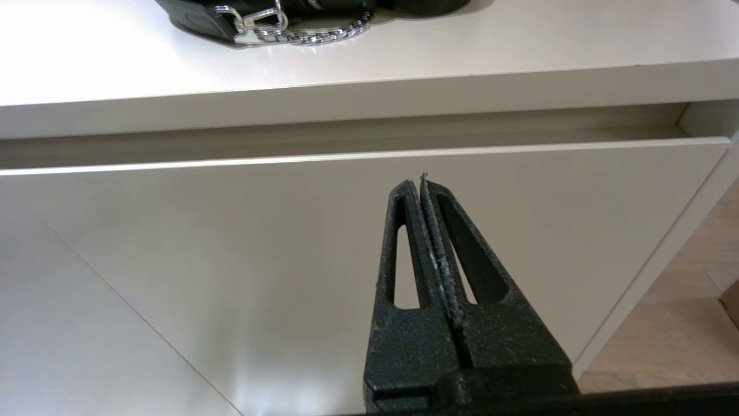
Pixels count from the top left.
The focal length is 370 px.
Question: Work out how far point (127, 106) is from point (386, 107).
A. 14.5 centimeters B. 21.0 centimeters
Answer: A.

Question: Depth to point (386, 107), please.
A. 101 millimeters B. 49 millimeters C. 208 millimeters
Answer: C.

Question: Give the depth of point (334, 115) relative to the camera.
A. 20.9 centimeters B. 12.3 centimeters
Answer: A.

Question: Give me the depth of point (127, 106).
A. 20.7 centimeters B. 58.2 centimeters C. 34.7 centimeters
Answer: A.

